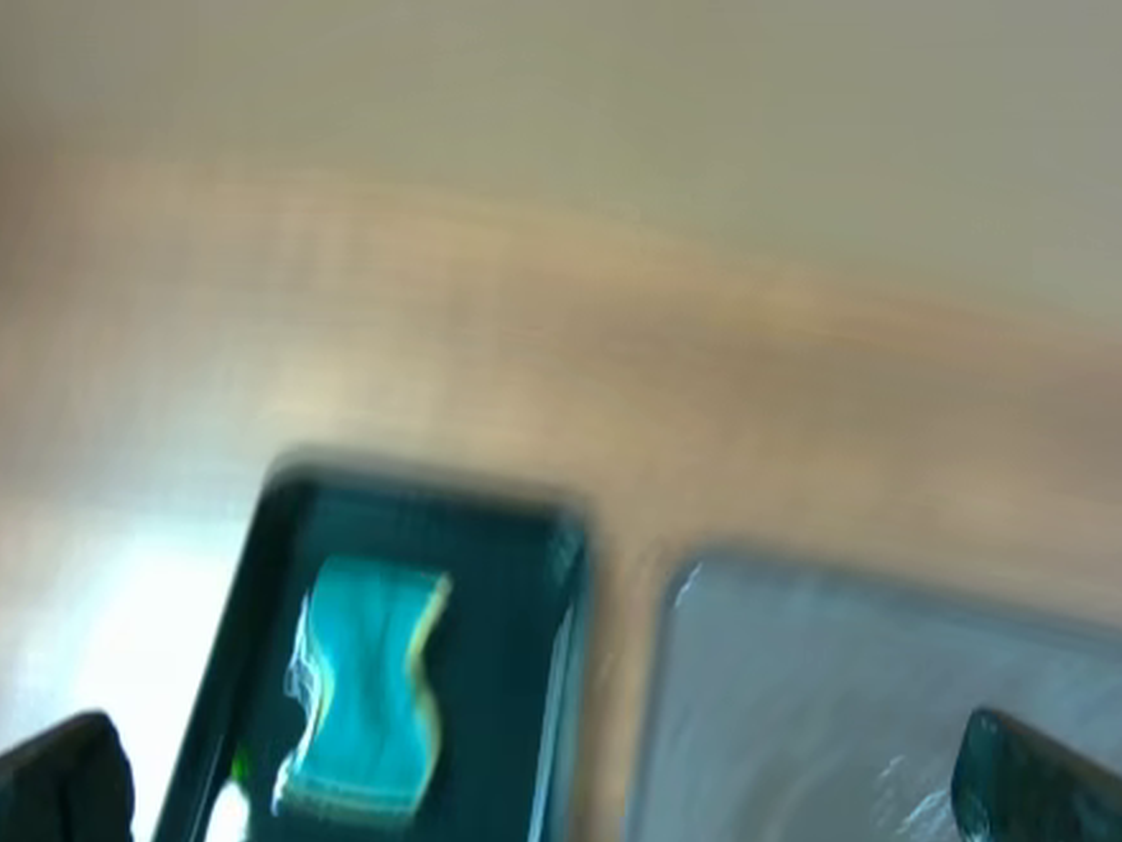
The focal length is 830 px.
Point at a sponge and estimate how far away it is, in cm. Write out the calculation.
Pixel: (358, 766)
Edge pixels: (350, 819), (382, 563)
Apparent size = √((382 − 350)² + (819 − 563)²) = 258 px
Actual size ≈ 12.9 cm
Depth = focal length × actual size / apparent size = 830 × 12.9 / 258 = 41.5 cm
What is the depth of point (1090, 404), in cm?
56.5
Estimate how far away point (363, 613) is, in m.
0.431
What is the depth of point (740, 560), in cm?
49.2
